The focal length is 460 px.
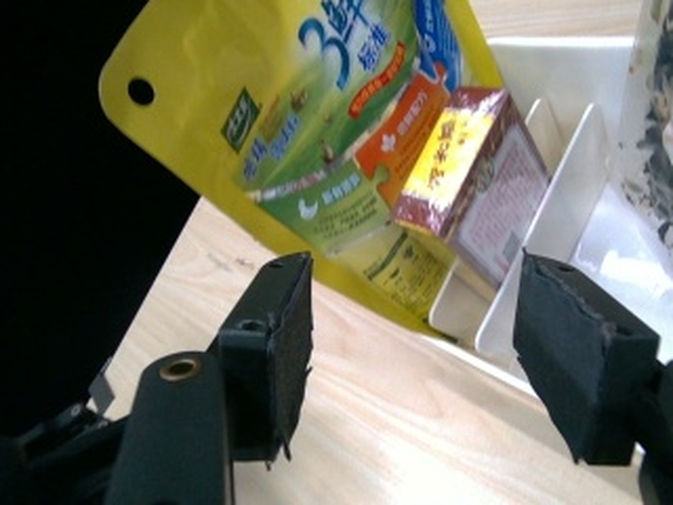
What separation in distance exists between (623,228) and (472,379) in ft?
0.376

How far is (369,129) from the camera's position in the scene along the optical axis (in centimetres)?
16.6

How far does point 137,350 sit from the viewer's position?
1.512 feet

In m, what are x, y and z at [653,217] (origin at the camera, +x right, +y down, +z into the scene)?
(0.148, -0.016, 0.203)

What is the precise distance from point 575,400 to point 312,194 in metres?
0.107

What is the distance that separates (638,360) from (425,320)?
0.154 metres

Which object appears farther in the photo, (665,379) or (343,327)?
(343,327)

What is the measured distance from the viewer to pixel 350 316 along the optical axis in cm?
31.9

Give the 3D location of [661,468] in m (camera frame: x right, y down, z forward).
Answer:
(0.047, 0.031, 0.062)

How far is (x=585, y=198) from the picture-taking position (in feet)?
0.754

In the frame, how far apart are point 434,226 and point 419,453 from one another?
0.518 feet

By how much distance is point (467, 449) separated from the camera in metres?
0.238

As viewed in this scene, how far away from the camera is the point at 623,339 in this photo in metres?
0.065

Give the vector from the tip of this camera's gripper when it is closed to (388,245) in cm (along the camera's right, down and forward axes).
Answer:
(0.4, -0.9, 7.3)

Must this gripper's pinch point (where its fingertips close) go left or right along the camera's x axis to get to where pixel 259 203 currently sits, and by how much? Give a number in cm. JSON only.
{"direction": "left", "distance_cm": 4.1}

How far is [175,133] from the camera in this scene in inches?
4.73

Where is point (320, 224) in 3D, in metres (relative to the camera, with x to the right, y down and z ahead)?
(-0.005, -0.010, 0.164)

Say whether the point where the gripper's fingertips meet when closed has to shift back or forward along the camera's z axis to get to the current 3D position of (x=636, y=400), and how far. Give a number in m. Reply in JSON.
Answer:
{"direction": "back", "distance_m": 0.044}

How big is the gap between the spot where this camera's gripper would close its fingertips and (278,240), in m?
0.058

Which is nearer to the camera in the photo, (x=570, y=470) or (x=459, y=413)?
(x=570, y=470)

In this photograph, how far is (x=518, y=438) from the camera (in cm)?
22.5

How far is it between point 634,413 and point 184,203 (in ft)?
3.162

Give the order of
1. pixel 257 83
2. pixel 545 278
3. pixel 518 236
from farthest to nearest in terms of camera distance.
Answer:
pixel 518 236, pixel 257 83, pixel 545 278

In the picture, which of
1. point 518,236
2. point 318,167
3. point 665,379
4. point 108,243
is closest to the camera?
point 665,379

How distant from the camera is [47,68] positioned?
2.583 feet

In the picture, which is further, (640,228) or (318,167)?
(640,228)

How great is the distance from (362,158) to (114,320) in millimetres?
849
